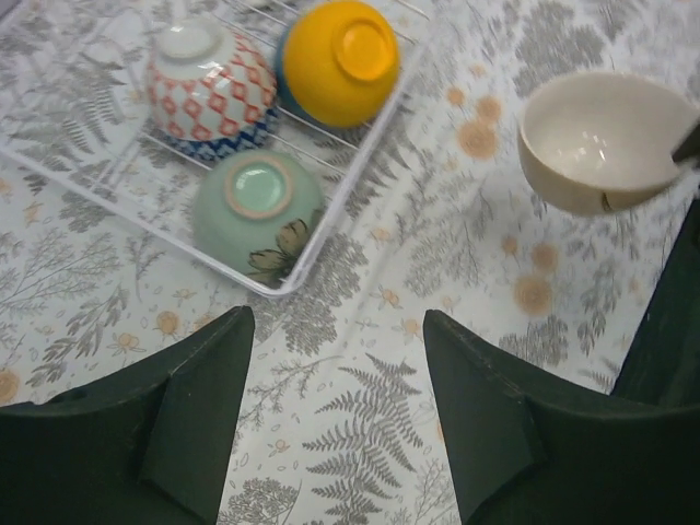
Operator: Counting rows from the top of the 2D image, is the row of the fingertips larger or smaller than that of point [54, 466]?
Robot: Smaller.
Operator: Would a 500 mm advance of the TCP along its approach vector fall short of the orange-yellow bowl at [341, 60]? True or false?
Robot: False.
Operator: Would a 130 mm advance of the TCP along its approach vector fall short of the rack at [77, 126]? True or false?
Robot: True.
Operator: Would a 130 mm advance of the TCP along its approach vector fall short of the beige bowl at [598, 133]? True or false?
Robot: True.
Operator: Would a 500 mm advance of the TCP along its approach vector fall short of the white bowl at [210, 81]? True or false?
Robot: False.
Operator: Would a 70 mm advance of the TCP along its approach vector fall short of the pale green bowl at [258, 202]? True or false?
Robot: True.
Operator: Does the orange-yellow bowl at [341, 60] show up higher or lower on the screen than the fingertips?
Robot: Higher.
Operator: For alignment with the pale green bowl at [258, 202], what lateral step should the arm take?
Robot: 6 cm to the left.
